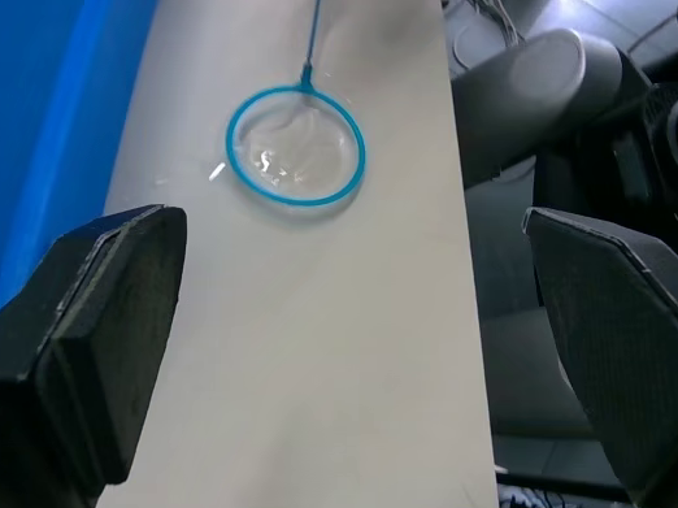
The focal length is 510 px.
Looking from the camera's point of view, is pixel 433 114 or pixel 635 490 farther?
pixel 433 114

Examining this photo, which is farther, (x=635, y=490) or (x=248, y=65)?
(x=248, y=65)

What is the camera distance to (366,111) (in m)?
0.29

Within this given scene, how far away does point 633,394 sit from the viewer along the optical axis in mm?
70

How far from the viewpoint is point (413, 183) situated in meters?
0.28

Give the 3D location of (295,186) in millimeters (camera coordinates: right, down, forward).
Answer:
(-23, -36, 269)

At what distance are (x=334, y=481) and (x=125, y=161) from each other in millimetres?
186

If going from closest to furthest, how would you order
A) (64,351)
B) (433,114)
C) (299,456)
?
(64,351), (299,456), (433,114)

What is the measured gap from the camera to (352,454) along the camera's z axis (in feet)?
0.72

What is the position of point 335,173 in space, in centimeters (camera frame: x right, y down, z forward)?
(-0.2, -4.3, 27.5)

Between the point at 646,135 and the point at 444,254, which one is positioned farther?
the point at 646,135

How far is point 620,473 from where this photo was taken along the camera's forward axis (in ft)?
0.24

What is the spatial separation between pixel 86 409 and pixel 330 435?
0.17 m

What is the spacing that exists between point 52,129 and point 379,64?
192mm

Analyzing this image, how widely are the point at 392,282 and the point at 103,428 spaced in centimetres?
19.6

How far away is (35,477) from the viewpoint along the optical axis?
0.199ft

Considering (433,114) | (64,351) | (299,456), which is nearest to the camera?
(64,351)

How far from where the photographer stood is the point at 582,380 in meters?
0.08

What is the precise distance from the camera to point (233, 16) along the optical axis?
0.31m

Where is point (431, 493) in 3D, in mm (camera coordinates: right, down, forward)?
(39, 100, 218)

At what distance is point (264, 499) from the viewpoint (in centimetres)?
20.9

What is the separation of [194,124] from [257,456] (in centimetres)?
17.4

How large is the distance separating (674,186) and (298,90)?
0.28 meters
